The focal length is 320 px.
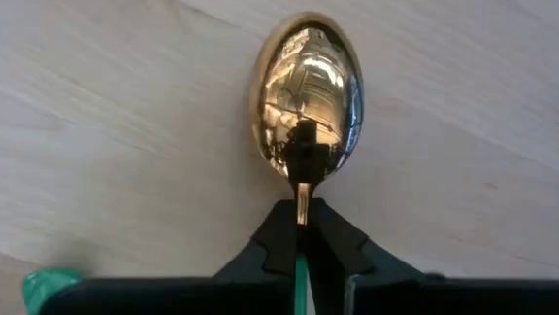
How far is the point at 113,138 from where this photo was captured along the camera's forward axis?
0.089 metres

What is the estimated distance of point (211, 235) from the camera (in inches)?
3.79

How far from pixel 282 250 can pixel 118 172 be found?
0.054 meters

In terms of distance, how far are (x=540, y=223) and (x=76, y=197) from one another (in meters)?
0.156

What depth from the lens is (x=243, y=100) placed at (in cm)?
9.4

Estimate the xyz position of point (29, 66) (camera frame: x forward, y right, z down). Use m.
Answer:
(0.084, -0.068, -0.025)

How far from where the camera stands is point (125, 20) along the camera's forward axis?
0.283ft

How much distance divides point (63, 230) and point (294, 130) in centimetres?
7.3

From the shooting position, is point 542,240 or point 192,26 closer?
point 192,26

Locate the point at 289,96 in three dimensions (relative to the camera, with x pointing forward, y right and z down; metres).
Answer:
(0.083, 0.003, -0.016)

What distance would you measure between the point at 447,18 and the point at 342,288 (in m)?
0.089

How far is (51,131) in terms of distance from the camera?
8.6cm

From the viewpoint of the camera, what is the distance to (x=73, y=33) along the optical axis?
85 mm

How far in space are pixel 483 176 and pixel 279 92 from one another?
7.9 centimetres

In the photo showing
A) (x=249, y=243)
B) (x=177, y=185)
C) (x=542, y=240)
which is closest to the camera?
(x=249, y=243)

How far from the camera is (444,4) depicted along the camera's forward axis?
0.331ft

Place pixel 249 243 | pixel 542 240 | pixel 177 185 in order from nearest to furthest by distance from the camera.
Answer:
1. pixel 249 243
2. pixel 177 185
3. pixel 542 240

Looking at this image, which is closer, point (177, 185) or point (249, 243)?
point (249, 243)

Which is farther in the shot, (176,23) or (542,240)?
(542,240)

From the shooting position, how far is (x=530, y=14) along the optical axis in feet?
0.348

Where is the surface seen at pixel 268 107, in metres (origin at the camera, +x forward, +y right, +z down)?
(0.084, -0.003, -0.013)

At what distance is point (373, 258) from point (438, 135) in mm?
59

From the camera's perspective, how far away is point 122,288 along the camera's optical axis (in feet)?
0.110
